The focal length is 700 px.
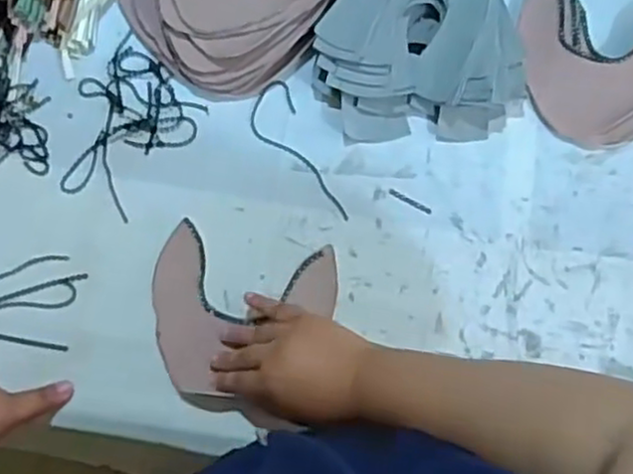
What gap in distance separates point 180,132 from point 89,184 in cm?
10.2

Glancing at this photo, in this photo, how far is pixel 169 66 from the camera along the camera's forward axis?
0.716 metres

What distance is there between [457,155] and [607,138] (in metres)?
0.151

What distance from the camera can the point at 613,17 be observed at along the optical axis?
698 mm

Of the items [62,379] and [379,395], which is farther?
[62,379]

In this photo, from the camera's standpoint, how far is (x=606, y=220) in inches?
26.18

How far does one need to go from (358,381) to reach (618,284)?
0.270m

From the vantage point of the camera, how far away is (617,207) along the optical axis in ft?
2.188

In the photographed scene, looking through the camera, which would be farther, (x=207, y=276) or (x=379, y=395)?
(x=207, y=276)

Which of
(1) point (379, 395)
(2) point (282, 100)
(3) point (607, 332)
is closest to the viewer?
(1) point (379, 395)

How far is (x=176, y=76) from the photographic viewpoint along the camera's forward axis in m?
0.714

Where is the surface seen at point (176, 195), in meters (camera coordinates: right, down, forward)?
(-0.136, -0.043, 0.685)

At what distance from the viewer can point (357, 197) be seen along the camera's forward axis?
0.677m

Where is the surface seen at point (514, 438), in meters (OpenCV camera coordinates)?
(0.121, 0.121, 0.441)

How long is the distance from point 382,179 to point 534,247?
0.158 m

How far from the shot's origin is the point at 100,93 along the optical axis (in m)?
0.715

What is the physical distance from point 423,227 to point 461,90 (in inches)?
5.34

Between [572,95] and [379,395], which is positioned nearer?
[379,395]

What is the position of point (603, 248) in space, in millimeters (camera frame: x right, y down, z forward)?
(272, 9, 657)

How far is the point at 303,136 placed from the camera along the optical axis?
695 millimetres

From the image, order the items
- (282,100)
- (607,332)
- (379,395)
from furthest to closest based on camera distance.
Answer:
(282,100), (607,332), (379,395)

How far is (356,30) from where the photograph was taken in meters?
0.664

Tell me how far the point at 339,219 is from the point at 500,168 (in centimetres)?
16.6
